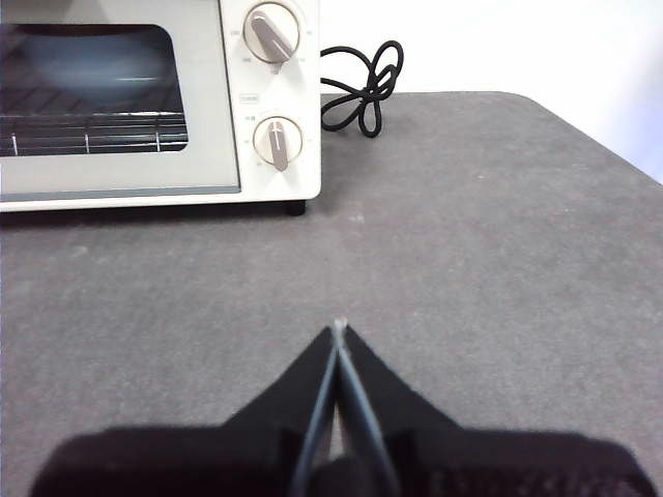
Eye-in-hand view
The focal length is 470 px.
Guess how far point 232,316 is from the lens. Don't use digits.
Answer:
thirty centimetres
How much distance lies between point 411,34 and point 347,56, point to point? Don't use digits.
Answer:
ten centimetres
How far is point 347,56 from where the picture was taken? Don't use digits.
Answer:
seventy-two centimetres
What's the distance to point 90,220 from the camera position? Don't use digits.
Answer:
forty centimetres
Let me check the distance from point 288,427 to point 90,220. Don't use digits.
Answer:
thirty-eight centimetres
